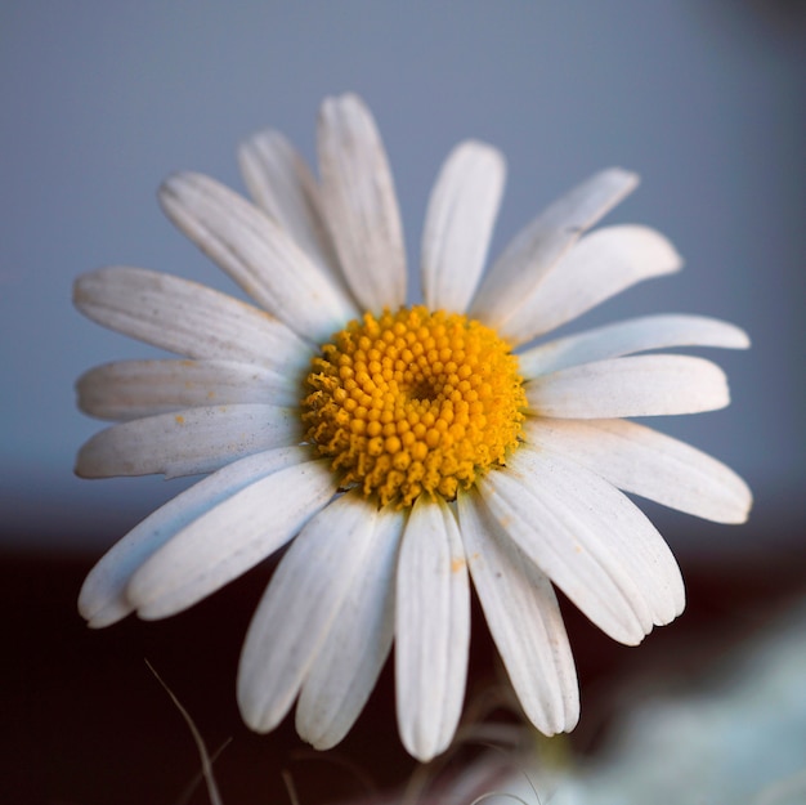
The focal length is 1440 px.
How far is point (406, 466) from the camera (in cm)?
10.5
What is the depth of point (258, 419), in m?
0.107
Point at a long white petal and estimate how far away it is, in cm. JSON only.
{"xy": [431, 630], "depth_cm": 9.6}
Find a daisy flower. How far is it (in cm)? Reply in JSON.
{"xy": [399, 430], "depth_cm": 10.6}
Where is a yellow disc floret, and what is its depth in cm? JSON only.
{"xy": [413, 402], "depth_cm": 10.9}
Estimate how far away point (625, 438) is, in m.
0.108
